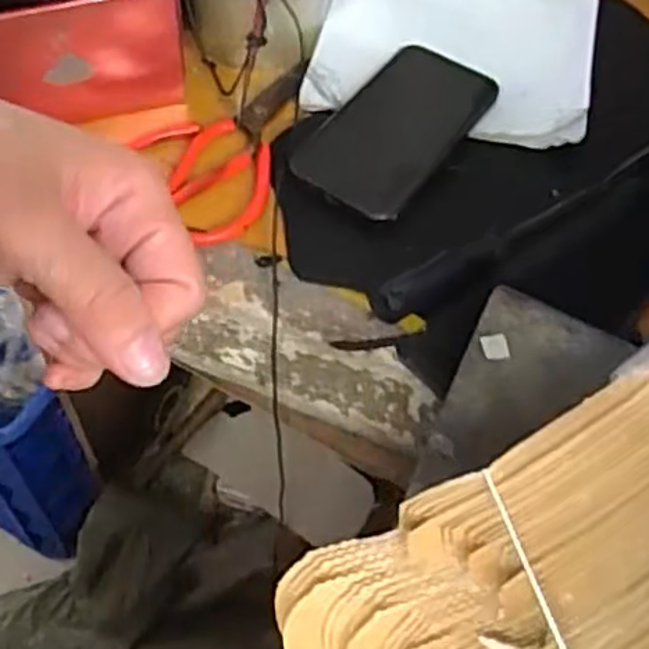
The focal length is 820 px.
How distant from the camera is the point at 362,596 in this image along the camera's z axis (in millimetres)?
300

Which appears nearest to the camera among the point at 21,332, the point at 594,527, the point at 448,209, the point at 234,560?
the point at 594,527

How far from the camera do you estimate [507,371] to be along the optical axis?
39.7cm

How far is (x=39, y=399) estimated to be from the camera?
81.7cm

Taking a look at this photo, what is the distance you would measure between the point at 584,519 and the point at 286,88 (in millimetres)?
382

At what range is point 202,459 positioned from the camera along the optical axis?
93.5 cm

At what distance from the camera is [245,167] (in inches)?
20.92

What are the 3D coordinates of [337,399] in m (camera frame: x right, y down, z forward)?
(0.007, 0.043, 0.485)

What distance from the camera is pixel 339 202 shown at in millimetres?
505

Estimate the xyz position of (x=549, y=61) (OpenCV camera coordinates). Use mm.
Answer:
(153, -180, 566)

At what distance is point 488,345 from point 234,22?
0.311 metres

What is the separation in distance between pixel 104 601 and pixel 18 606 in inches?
5.86

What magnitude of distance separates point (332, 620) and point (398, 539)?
37 millimetres

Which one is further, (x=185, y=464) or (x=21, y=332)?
(x=21, y=332)

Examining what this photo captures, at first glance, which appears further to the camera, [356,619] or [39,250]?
[356,619]

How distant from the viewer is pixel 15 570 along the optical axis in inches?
41.96

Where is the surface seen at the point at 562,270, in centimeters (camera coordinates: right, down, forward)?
(13.8, -3.3, 49.6)

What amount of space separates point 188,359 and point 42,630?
67.3 cm

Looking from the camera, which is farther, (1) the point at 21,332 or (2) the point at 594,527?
(1) the point at 21,332

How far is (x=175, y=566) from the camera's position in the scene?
0.924 metres

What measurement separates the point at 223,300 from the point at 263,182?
0.298 feet

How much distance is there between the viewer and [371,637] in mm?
298

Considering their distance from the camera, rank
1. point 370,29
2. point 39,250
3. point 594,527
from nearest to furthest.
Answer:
point 39,250
point 594,527
point 370,29
